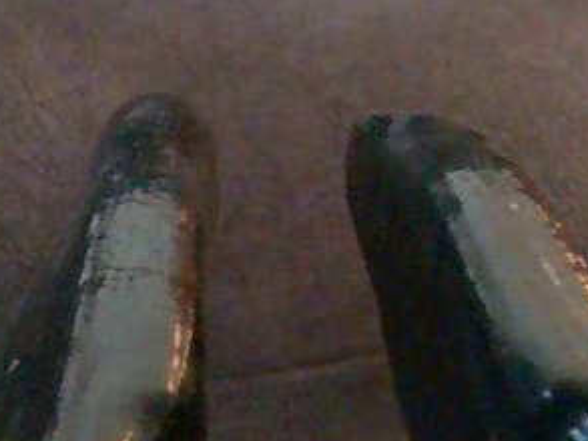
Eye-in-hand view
1. Estimate how far from the lens the spot at pixel (87, 39) is. [centimeters] Number only.
26.2
2. If you stretched a string from the spot at pixel (261, 85) straight to the spot at pixel (516, 77), how long would it be? [centimeters] Number only.
9.4
3. what is distance of the spot at pixel (532, 99) to the camera
[centimeters] Number only.
29.4
4. How long would a straight line from the spot at pixel (87, 39) to the spot at pixel (312, 179) be? [centimeters] Number only.
8.8
